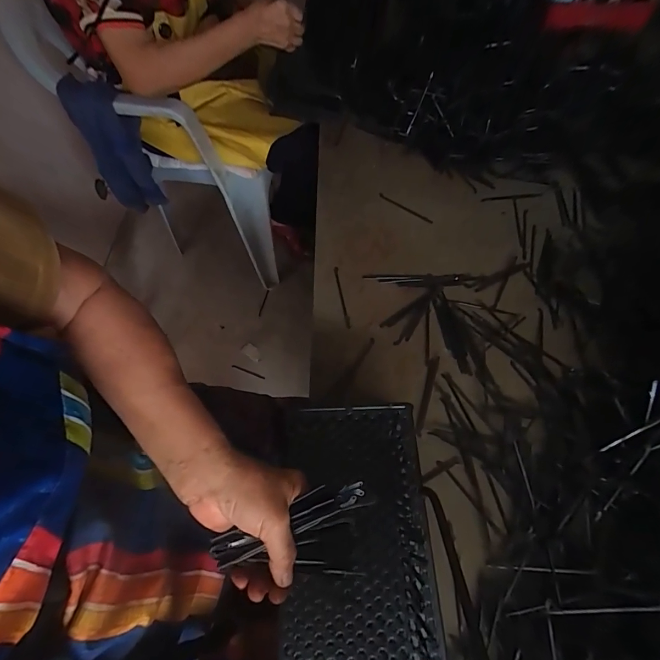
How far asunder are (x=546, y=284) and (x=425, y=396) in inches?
11.11

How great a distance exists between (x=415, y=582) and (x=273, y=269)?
0.917m

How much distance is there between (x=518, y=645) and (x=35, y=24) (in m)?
1.201

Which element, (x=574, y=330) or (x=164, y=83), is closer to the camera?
(x=574, y=330)

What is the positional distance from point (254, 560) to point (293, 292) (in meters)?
0.916

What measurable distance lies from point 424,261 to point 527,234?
0.614ft

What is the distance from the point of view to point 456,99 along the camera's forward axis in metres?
0.711

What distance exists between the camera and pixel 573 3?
0.930 meters

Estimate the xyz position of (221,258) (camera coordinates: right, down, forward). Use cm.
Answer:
(-35.8, -23.4, 121.5)

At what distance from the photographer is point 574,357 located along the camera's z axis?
526 mm

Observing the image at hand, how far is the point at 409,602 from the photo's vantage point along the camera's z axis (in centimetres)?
32.9

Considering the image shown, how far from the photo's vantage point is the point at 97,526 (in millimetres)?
258

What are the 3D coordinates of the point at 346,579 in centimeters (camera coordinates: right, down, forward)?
(1.5, 22.7, 33.7)

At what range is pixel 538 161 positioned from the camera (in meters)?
0.698

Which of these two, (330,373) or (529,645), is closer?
(529,645)

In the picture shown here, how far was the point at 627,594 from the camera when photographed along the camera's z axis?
371 mm

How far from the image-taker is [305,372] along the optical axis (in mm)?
1024

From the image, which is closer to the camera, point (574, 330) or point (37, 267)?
point (37, 267)

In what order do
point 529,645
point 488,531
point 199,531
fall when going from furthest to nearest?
1. point 488,531
2. point 529,645
3. point 199,531

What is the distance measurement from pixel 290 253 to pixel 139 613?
102.8 cm

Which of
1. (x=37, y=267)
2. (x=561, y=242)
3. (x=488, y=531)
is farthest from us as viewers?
(x=561, y=242)

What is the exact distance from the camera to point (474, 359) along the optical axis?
0.529m

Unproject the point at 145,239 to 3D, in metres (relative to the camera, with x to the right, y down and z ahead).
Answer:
(-0.619, -0.303, 1.243)
